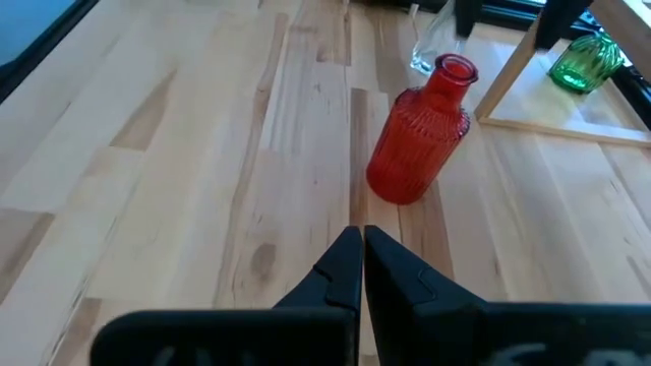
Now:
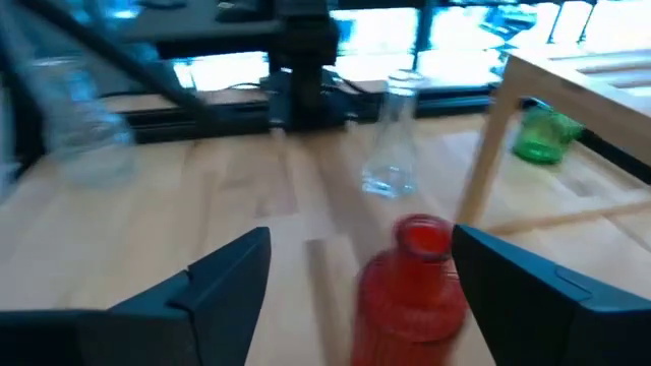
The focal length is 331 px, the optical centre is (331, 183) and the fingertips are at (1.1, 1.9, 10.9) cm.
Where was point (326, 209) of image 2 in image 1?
[373, 70]
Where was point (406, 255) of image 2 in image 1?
[441, 78]
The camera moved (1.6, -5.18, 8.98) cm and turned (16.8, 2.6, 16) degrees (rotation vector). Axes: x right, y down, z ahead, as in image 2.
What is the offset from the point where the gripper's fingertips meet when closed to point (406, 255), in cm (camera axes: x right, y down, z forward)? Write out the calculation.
Same point in image 1: (441, 78)
Lens distortion: small
Without the rotation = (441, 78) rotated by (-16.8, -2.6, -16) degrees = (401, 156)
Parallax in y = 156 - 255 = -99 px
Pixels from centre = 156 - 183 = -27 px
Depth = (focal length * move down - pixels from centre * move ahead) / parallax = (331 * (-5.18) - (-27) * 8.98) / (-99) = (-1714.58 - (-242.46)) / (-99) = -1472.12 / (-99) = 14.9 cm
Right of the camera = (x - centre x) * depth / focal length = (406 - 331) * 14.9 / 331 = 3.4 cm
Down from the camera = (y - centre y) * depth / focal length = (255 - 183) * 14.9 / 331 = 3.2 cm
From the fingertips = (right, down, depth) - fingertips = (3.4, 3.2, 14.9) - (1.1, 1.9, 10.9) = (2.3, 1.3, 4.0) cm
Would closing now pinch that exact spot? no
